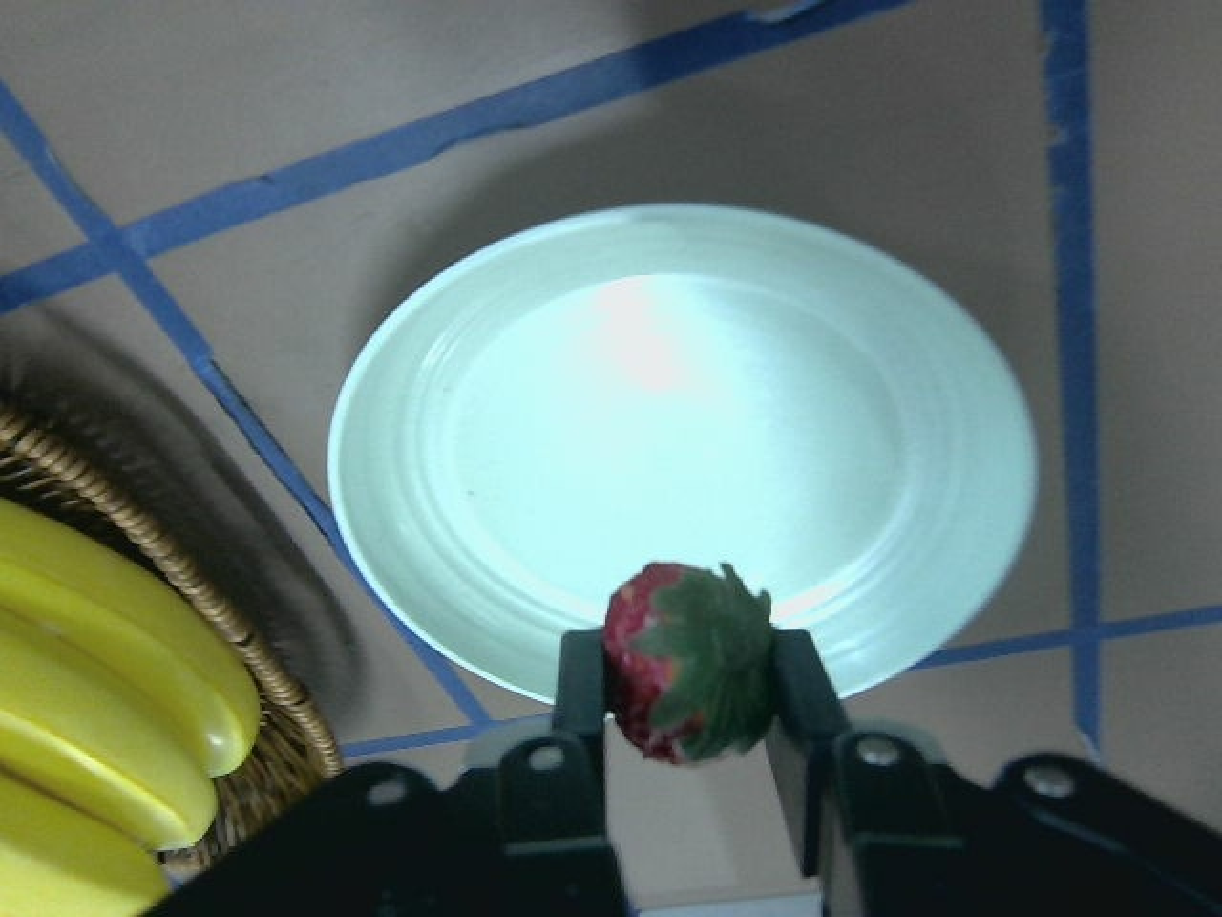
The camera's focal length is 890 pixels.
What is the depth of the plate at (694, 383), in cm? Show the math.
True span: about 18.7 cm
Edge pixels: (328, 457), (1033, 444)
Apparent span = sqrt((1033 - 328)^2 + (457 - 444)^2) = 705 px
Depth = focal length * true span / apparent span = 890 * 18.7 / 705 = 23.6 cm
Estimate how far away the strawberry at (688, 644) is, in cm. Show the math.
True span: about 3.0 cm
Edge pixels: (688, 566), (688, 761)
Apparent span = 761 - 566 = 195 px
Depth = focal length * true span / apparent span = 890 * 3.0 / 195 = 13.7 cm
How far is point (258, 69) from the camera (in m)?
0.20
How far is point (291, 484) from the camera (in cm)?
28.7
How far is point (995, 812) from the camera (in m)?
0.10
